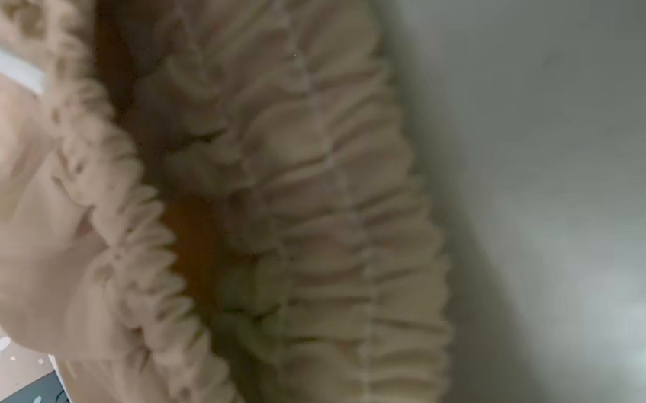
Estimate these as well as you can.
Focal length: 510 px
1. Could you tell me how far apart point (600,272) and point (557,298) really are, in cm? Just the number.
0.5
2. quick check: point (20,382) or point (557,298) closer to cam?
point (557,298)
3. Measure point (20,382) to point (558,62), straight line. Give it in cm. Just the number.
84.4
4. Camera distance of point (242,146), in cm? Just the number.
7.2
5. Measure how far point (242,146) and point (482,298) are from each other. Give it in cm. Just the number.
3.5
6. Is point (600,272) at less than 10 cm from the camera?
Yep
7. Give me the range from the camera to point (482,298). Give it in cm. Just the number.
6.6
